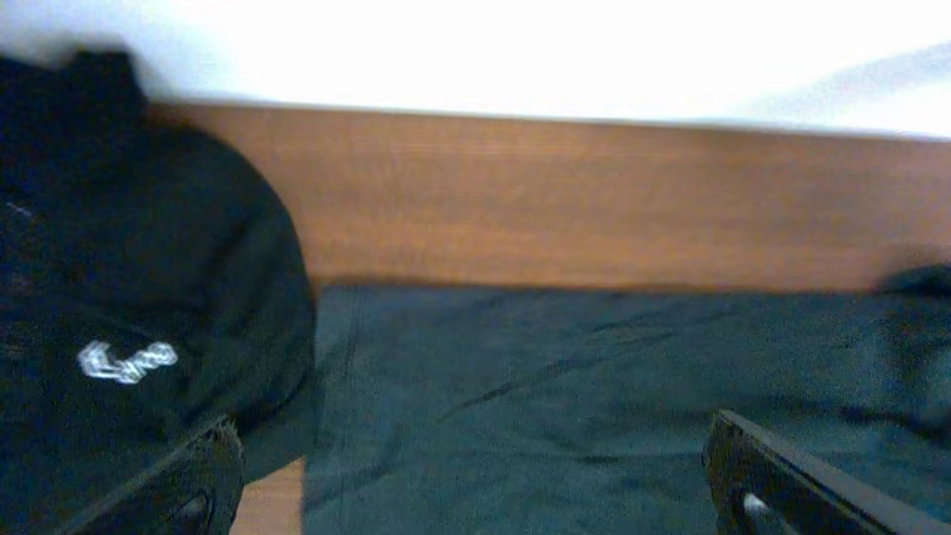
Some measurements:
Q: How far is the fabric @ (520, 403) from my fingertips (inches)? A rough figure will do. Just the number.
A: 8
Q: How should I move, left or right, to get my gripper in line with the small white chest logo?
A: left
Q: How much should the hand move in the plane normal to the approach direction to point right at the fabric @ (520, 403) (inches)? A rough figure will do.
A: right 1, down 5
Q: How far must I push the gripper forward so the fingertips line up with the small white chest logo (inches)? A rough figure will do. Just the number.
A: 6
